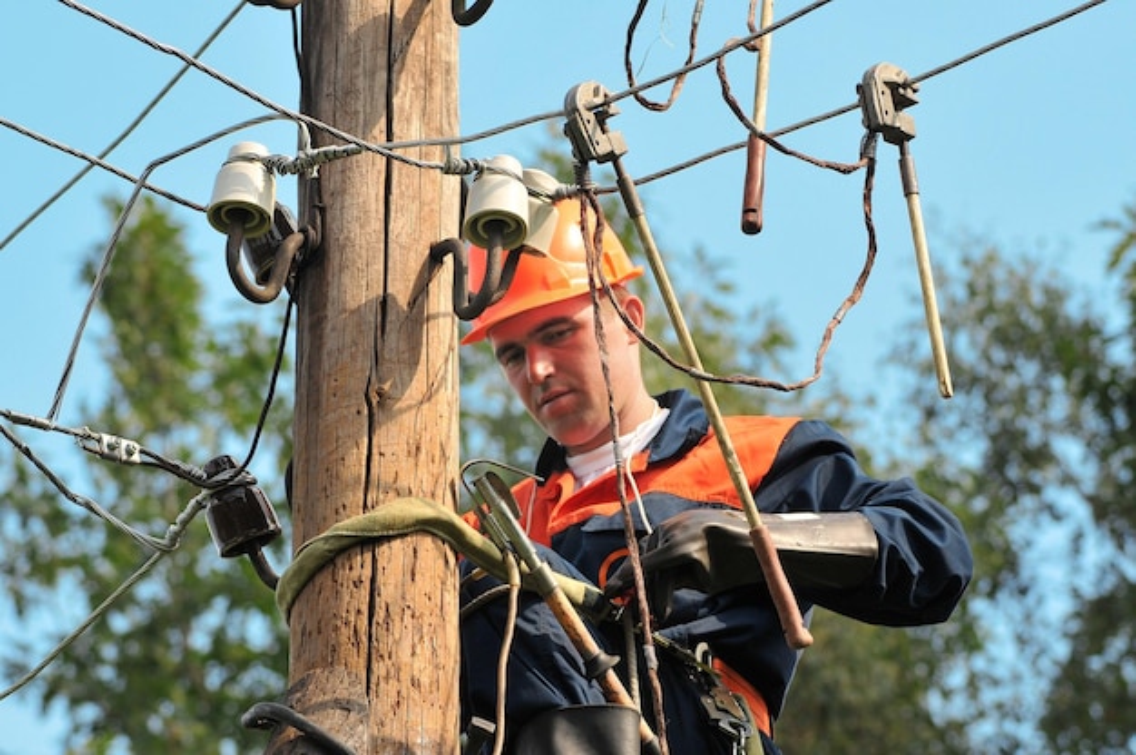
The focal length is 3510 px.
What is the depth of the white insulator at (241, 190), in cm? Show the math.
Endpoints: (249, 141), (249, 238)
Physical size ≈ 17.7 cm
Size in pixels = 238 − 141 = 97 px
Distance = focal length × physical size ÷ size in pixels = 3510 × 17.7 ÷ 97 = 640.5 cm
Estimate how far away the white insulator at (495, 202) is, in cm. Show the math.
Endpoints: (504, 154), (504, 250)
Physical size ≈ 17.5 cm
Size in pixels = 250 − 154 = 96 px
Distance = focal length × physical size ÷ size in pixels = 3510 × 17.5 ÷ 96 = 639.8 cm
